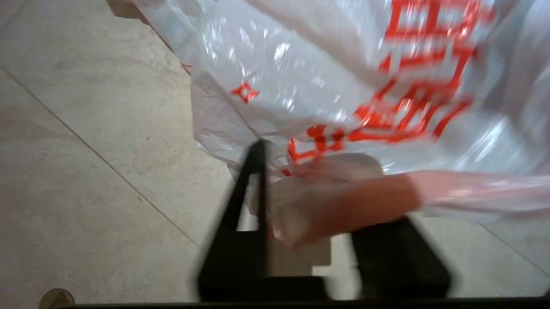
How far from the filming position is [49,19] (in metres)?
0.502

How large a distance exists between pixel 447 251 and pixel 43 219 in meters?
0.655

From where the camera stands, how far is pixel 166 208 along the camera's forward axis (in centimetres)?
45.5

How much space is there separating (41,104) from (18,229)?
8.56 inches

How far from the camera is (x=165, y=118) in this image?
47.3cm

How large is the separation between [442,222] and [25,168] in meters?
0.697

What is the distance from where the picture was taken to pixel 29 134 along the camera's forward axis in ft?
1.577

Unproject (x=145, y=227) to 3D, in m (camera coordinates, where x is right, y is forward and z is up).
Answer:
(-0.213, 0.453, -0.111)

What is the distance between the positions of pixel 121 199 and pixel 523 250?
0.639 meters

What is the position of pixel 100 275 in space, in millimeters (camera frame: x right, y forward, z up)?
(-283, 447, -188)

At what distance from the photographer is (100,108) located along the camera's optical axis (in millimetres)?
480

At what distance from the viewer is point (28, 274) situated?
1.484 feet

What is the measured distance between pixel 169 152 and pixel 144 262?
7.15 inches

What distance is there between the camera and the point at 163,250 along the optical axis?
0.447m

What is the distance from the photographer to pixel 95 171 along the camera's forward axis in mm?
468

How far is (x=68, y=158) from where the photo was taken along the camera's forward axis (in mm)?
473

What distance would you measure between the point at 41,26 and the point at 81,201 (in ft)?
1.085

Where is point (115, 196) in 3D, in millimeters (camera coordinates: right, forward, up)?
(-267, 461, -62)
